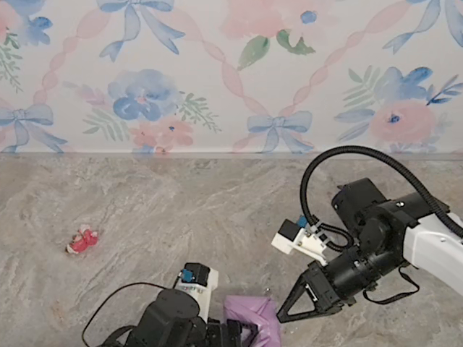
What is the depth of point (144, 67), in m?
1.11
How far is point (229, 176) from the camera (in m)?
1.22
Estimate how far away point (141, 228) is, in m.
1.12
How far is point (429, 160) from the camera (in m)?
1.26
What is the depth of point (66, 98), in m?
1.16
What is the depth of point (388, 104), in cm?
118.3
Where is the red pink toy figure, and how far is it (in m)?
(83, 238), 1.062 m
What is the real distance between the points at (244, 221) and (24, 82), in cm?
54.7
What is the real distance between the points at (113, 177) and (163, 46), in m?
0.32
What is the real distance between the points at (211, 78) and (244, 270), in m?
0.41
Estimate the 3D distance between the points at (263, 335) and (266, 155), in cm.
57.2
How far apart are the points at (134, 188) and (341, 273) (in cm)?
58.5
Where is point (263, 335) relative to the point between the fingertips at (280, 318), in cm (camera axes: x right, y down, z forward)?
-2.2, 3.0, 2.5
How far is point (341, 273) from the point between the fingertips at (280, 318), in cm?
11.9
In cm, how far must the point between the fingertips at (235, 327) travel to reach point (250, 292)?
18.4
